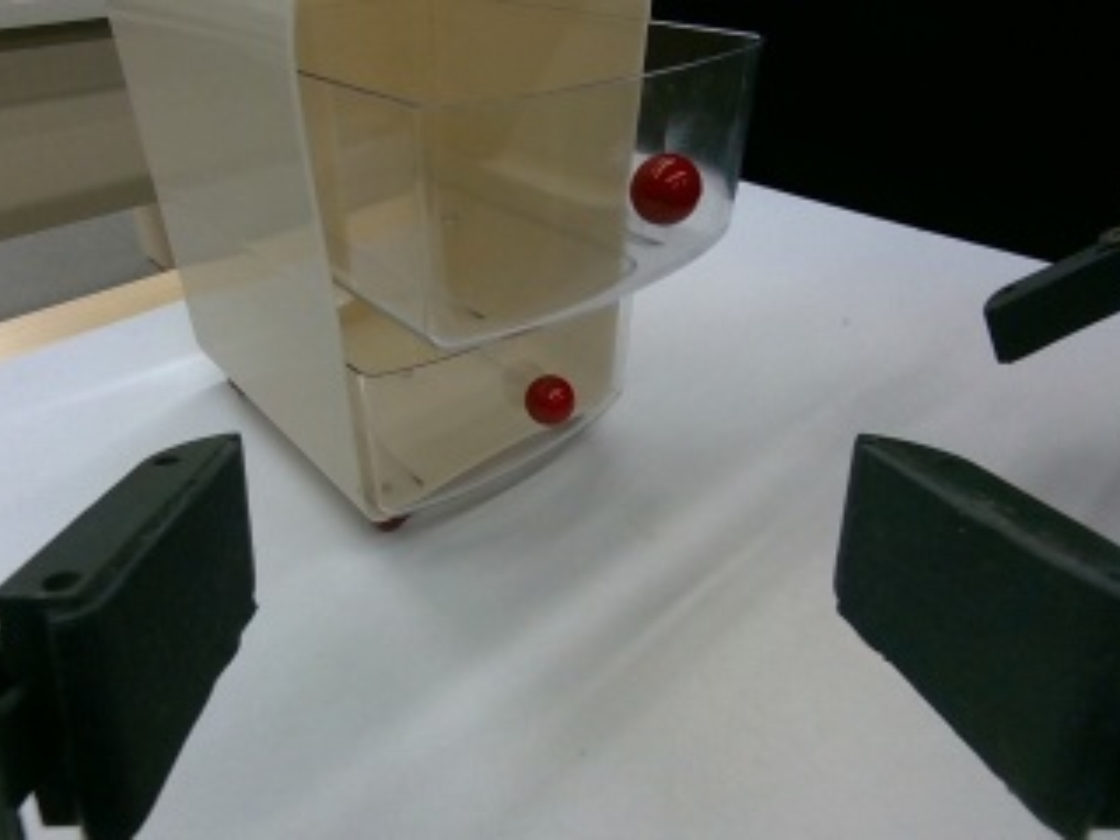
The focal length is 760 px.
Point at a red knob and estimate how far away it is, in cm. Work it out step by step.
Location: (666, 190)
Edge pixels: (631, 189), (701, 189)
Span in pixels = 701 − 631 = 70 px
True span ≈ 1.7 cm
Depth = focal length × true span ÷ span in pixels = 760 × 1.7 ÷ 70 = 18.5 cm
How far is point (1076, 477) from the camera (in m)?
0.306
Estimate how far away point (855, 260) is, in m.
0.479
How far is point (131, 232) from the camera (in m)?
1.535
